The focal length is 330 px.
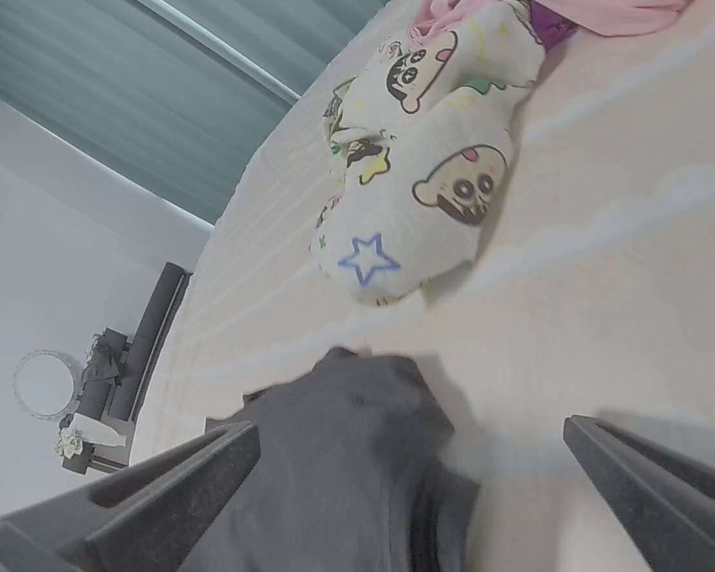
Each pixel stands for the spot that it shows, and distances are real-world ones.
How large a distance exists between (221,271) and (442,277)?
2.308 feet

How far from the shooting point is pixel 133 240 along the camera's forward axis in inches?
93.52

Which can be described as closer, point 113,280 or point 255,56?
point 255,56

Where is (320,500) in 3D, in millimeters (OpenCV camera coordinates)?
(-17, 90, 130)

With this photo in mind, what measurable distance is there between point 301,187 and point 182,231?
2.513m

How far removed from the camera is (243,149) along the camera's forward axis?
197.7 cm

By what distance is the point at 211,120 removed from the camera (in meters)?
1.790

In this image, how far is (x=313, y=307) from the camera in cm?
28.4

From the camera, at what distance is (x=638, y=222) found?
96 millimetres

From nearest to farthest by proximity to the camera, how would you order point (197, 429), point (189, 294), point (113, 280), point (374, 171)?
point (374, 171) → point (197, 429) → point (189, 294) → point (113, 280)

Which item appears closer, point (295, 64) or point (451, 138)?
point (451, 138)

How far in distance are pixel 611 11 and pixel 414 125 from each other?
0.431ft

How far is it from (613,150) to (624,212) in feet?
0.113

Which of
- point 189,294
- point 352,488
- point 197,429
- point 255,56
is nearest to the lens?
point 352,488

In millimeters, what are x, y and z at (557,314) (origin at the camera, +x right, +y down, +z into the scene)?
(74, 12, 112)

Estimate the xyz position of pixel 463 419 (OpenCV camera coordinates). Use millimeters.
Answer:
(42, 55, 129)

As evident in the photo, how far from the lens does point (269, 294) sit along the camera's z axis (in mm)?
395

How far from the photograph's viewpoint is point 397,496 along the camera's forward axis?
0.106 meters

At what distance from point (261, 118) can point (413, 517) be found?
6.575 ft

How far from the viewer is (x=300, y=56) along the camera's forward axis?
137.5 centimetres

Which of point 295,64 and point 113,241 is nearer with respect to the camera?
point 295,64

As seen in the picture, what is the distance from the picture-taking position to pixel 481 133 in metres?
0.155

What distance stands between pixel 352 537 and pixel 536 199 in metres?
0.162
